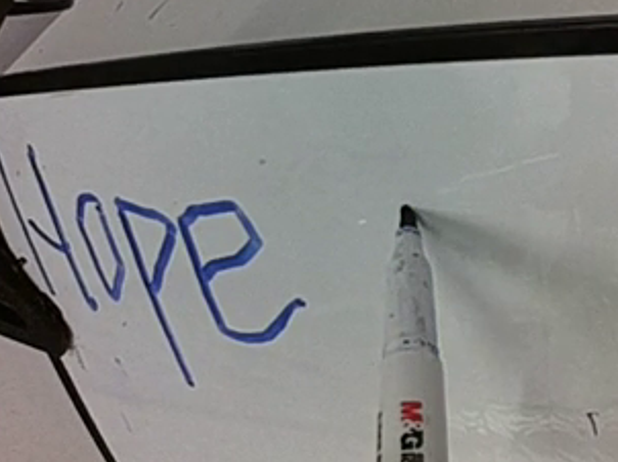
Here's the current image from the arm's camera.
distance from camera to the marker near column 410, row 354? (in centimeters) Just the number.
10.6

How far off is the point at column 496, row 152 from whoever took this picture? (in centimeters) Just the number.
11.9

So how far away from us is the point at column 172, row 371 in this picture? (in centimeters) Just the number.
20.8

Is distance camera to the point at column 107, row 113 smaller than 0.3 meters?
Yep

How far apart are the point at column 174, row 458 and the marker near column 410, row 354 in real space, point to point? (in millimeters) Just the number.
159

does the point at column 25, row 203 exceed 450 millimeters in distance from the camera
Nope

